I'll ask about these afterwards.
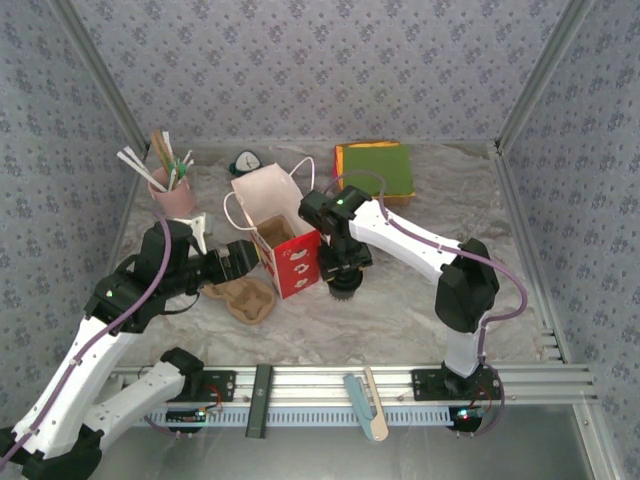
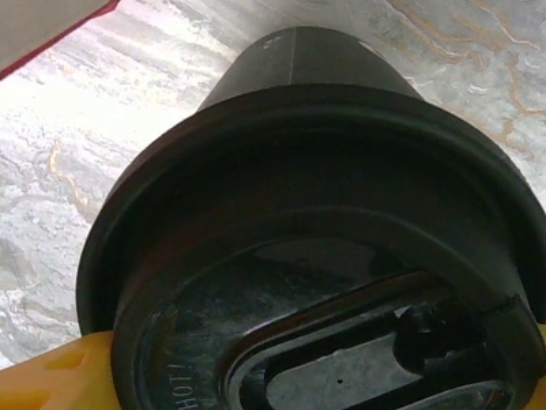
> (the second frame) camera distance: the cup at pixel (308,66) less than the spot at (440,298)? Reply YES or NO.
NO
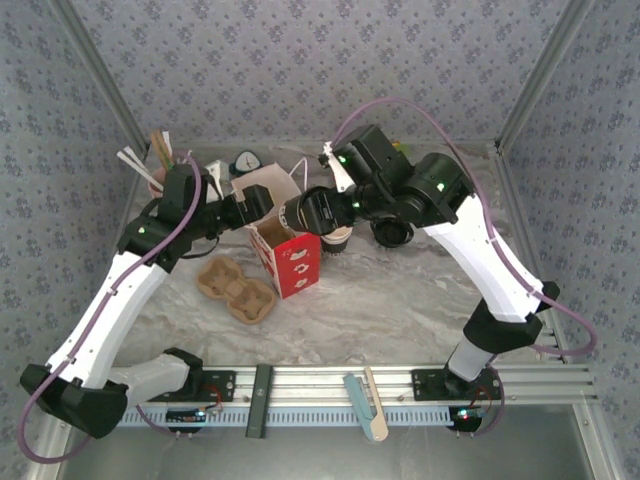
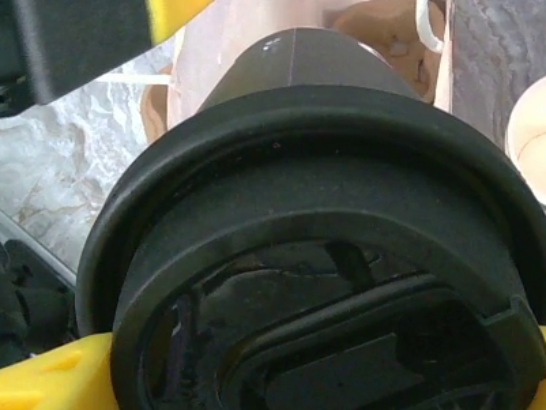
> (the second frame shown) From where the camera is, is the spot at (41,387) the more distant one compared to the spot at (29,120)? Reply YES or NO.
NO
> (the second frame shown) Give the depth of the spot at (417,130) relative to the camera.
79mm
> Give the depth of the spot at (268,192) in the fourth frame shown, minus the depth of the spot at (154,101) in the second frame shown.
-125mm
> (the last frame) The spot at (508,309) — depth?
74mm
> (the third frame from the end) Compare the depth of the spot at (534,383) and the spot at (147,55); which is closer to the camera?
the spot at (534,383)
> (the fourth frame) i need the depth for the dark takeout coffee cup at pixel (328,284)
78mm
